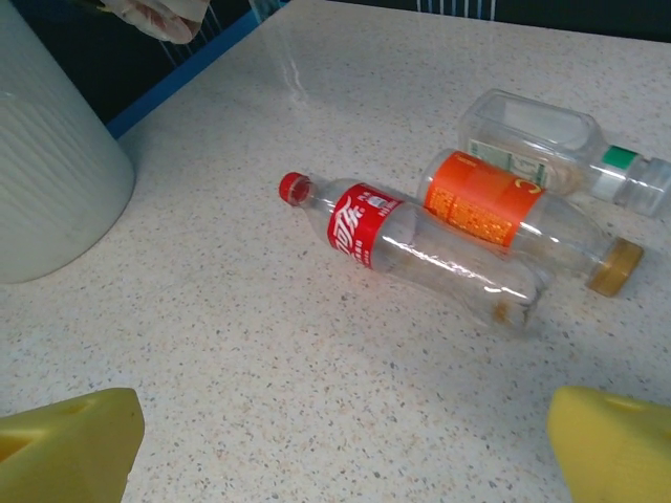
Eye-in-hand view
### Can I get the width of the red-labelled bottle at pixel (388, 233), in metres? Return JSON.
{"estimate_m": 0.055}

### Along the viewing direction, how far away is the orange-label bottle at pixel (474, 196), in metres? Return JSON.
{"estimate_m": 0.304}

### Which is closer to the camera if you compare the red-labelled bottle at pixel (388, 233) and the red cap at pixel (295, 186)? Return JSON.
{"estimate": "red-labelled bottle"}

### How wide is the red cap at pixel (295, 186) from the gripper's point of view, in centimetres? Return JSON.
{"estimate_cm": 2.6}

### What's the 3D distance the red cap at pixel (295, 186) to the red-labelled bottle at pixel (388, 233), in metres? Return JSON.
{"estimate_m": 0.115}

